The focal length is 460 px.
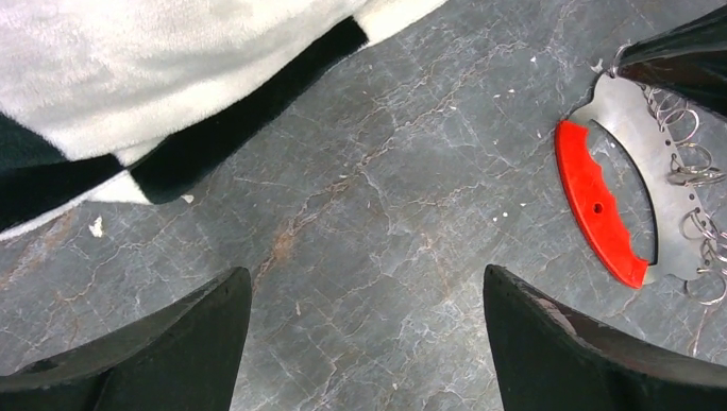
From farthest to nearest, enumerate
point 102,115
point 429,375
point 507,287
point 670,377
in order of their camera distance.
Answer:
point 429,375, point 102,115, point 507,287, point 670,377

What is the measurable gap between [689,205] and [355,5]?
10.08 inches

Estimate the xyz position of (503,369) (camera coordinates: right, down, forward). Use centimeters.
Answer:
(3.9, 4.5, 12.5)

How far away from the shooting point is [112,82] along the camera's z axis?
0.544 feet

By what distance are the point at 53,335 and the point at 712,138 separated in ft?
1.38

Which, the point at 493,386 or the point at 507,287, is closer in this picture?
the point at 507,287

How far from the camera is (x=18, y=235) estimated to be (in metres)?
0.23

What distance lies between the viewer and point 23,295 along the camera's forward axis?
0.758 feet

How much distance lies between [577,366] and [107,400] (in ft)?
0.25

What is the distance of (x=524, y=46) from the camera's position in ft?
0.95

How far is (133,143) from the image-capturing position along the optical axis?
20.0cm

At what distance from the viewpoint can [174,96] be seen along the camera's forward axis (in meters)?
0.19

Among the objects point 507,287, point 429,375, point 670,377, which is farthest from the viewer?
point 429,375

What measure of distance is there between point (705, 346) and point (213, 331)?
13.09 inches

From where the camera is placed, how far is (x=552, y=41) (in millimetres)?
293

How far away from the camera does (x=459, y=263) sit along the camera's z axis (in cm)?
27.3

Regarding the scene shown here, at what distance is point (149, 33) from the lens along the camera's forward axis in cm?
15.6

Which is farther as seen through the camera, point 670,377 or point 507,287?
point 507,287

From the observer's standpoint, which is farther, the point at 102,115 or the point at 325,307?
the point at 325,307

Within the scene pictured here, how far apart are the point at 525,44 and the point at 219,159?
0.20 metres

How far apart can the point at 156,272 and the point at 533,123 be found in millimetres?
236

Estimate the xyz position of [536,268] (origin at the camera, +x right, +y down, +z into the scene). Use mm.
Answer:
(107, 39, 281)

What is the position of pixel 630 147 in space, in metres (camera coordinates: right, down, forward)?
(0.176, -0.038, 0.298)
